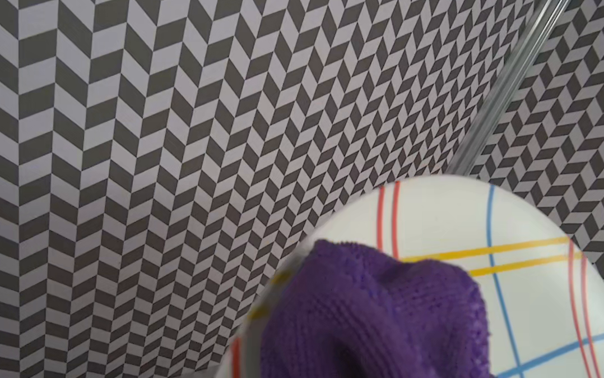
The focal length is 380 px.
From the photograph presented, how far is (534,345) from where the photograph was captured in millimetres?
160

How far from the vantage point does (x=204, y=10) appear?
1.208 feet

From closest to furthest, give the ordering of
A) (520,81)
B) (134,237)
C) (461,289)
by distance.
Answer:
(461,289) < (134,237) < (520,81)

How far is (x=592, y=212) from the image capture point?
0.656 meters

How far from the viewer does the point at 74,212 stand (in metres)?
0.378

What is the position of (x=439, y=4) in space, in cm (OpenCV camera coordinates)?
(17.6, -21.9, 54.1)

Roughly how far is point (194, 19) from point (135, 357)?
0.439 m

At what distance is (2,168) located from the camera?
32.5 cm

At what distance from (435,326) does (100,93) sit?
1.169 feet

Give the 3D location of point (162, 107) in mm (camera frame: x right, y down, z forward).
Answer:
(-141, -73, 383)

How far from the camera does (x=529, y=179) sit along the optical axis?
726mm

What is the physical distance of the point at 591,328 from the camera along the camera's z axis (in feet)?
0.578

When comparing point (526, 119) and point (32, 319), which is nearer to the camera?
point (32, 319)

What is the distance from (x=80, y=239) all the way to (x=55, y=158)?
3.59 inches

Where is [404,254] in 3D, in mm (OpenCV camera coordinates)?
(37, 23, 137)

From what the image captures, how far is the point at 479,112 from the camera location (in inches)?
29.72

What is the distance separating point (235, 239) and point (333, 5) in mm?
296

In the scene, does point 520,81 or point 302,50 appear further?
point 520,81

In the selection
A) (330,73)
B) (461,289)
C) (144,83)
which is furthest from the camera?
(330,73)

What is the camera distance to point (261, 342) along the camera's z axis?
79 millimetres

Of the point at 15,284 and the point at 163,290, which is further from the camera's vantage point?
the point at 163,290

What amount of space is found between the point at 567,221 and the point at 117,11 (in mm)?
729

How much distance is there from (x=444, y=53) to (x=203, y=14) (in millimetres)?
381
